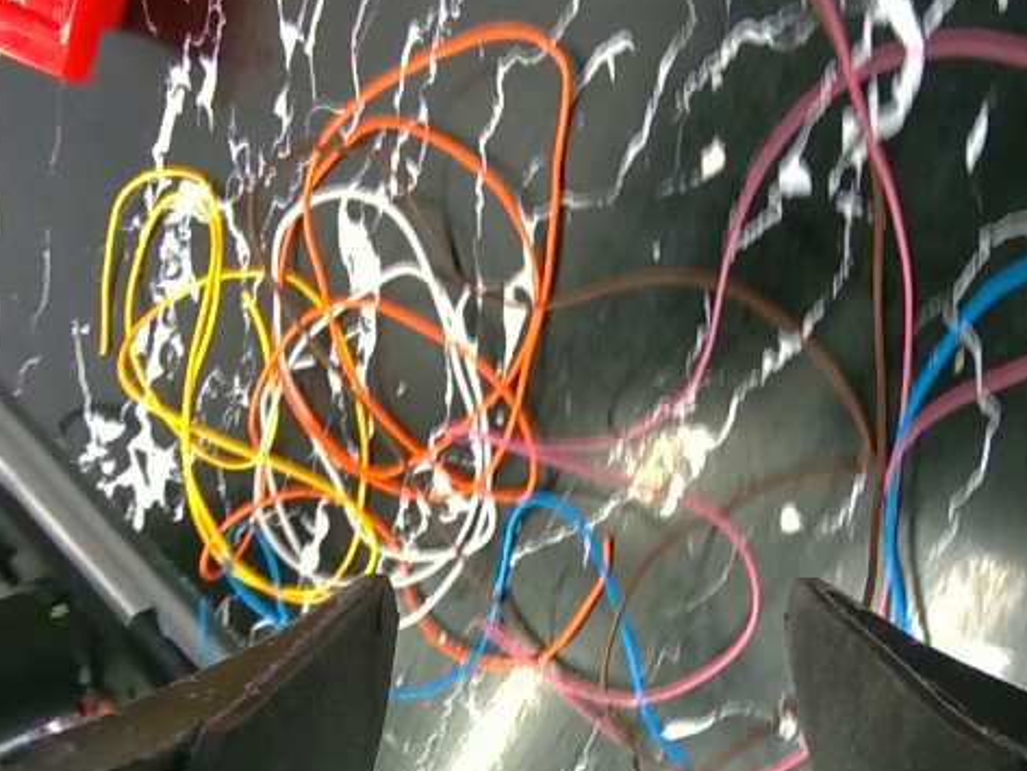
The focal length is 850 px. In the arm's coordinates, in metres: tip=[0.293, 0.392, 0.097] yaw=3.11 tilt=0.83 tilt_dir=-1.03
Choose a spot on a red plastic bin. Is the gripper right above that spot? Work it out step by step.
Red plastic bin: pixel (42, 7)
Where the gripper would land: (758, 501)
Gap right in the picture ≈ -0.222 m
Gap up in the picture ≈ 0.143 m
Picture right, in the arm's axes = (cos(yaw), sin(yaw)) = (cos(3.11), sin(3.11)) = (-1.000, 0.032)
Picture up, in the arm's axes = (-sin(yaw), cos(yaw)) = (-0.032, -1.000)
Move = gap right × picture right + gap up × picture up = -0.222 × (-1.000, 0.032) + 0.143 × (-0.032, -1.000) = (0.217, -0.150) m
New position = tip + move = (0.293, 0.392) + (0.217, -0.150) = (0.510, 0.242) m
Length of the move = √(0.217² + (-0.150)²) = 0.264 m
Lined up (within 0.02 m)? 0.264 ≥ 0.02, so no
